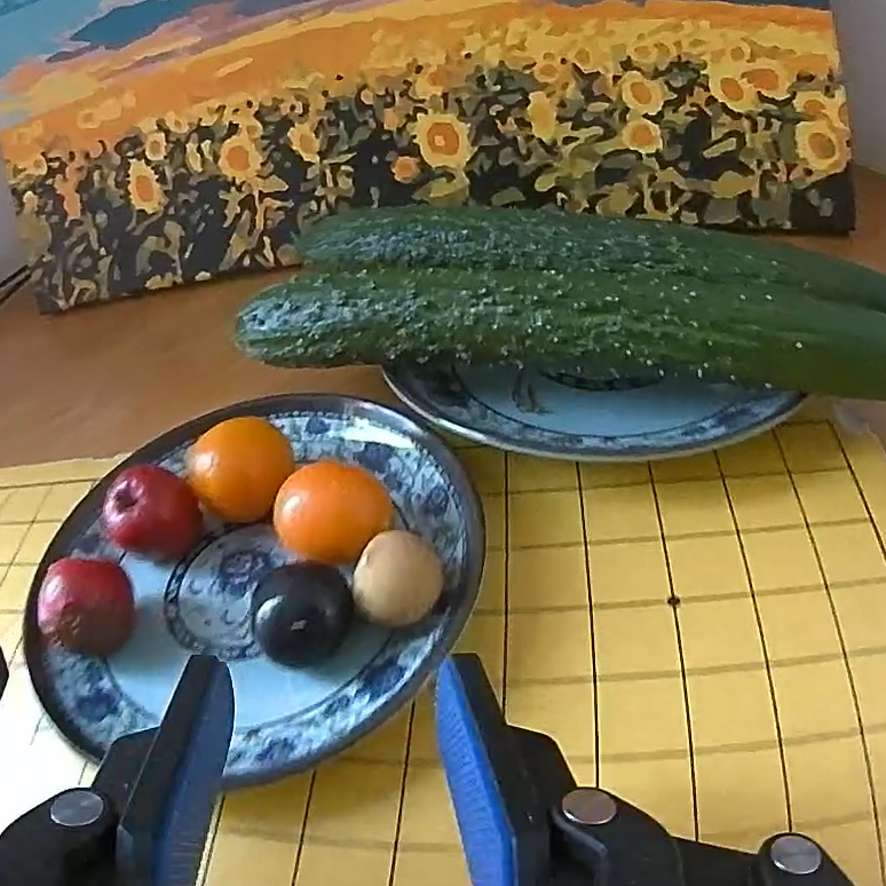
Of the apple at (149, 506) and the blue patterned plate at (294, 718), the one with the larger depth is the apple.
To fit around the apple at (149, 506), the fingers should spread three centimetres.
